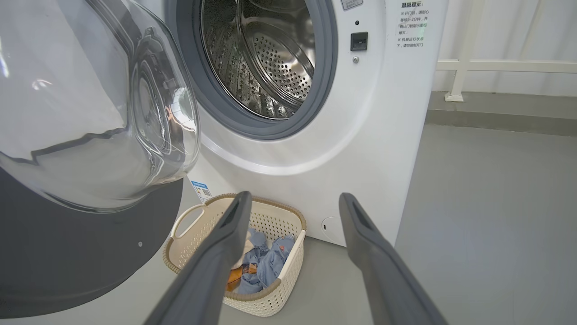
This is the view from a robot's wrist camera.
(1) Point (470,51) is how far from point (100,307) (inches)?
Solution: 56.3 inches
(2) Find a blue label. Give the pixel, then the depth in inches. If it isn't there, say "absent".
Solution: (200,191), 26.5 inches
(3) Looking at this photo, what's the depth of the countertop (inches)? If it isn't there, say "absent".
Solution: absent
